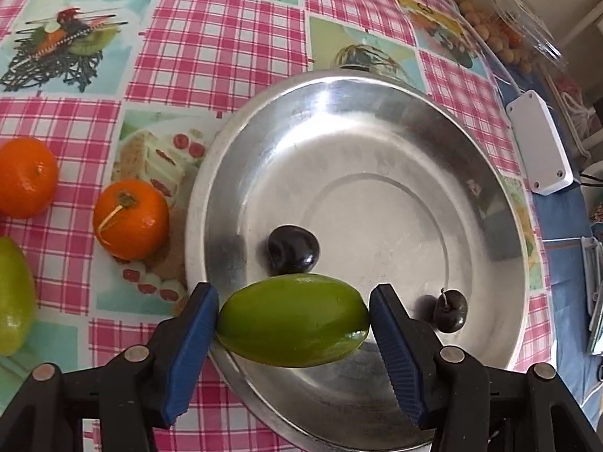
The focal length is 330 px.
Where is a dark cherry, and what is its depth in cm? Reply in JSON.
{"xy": [291, 246], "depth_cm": 15.9}
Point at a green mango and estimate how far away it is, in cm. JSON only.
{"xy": [310, 320], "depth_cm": 10.4}
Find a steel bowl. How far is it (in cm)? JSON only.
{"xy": [349, 156], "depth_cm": 21.3}
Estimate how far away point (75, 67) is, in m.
0.171
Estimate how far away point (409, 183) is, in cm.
22.4
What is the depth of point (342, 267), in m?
0.185
